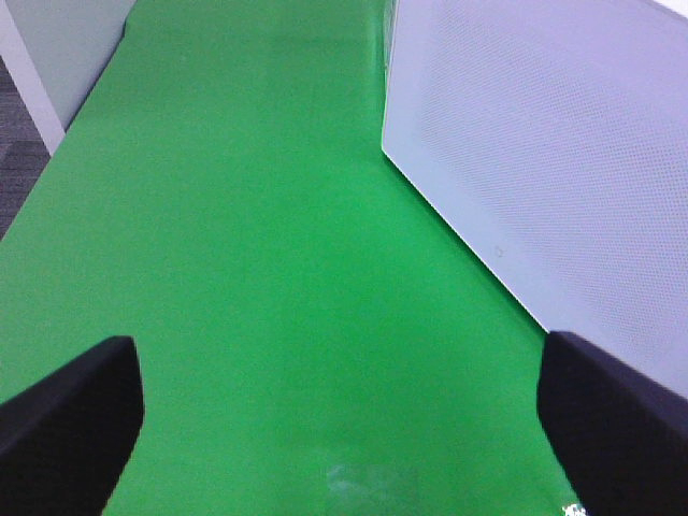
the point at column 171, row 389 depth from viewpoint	0.38 m
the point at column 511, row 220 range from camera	0.40 m
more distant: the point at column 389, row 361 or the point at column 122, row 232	The point at column 122, row 232
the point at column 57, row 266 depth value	0.45 m
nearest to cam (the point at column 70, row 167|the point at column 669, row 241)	The point at column 669, row 241
